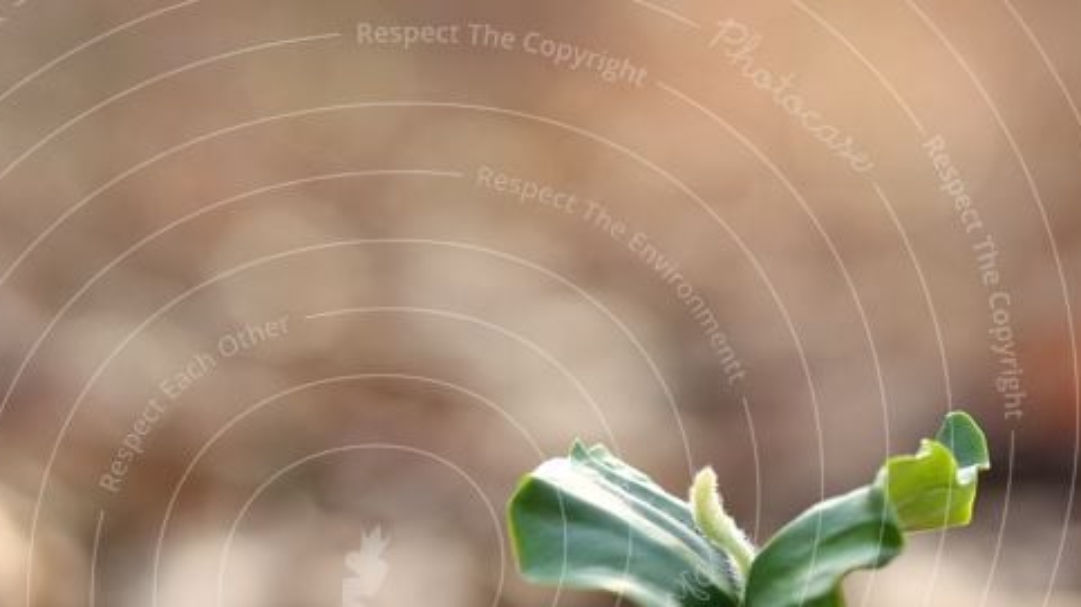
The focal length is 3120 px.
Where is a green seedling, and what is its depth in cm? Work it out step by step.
Location: (724, 565)
Edge pixels: (518, 565), (965, 520)
Size in the image = √((965 − 518)² + (565 − 520)²) = 449 px
Real size ≈ 3.6 cm
Depth = focal length × real size ÷ size in the image = 3120 × 3.6 ÷ 449 = 25.0 cm
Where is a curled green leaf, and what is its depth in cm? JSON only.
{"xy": [623, 543], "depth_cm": 25.4}
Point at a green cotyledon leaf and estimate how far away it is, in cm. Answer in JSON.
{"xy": [853, 543], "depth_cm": 24.4}
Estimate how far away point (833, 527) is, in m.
0.247
